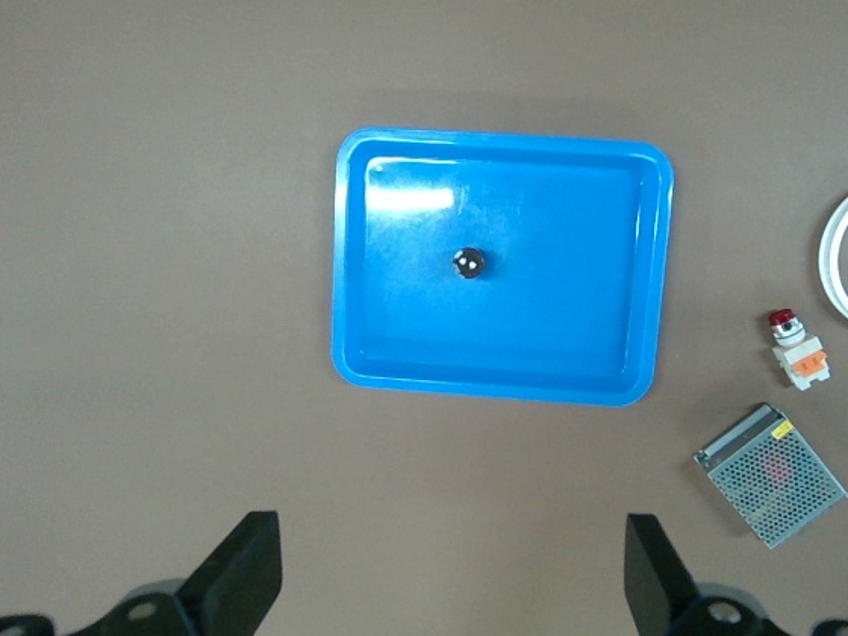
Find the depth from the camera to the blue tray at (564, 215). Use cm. Depth: 60.9 centimetres.
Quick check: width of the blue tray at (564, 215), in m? My estimate is 0.336 metres.
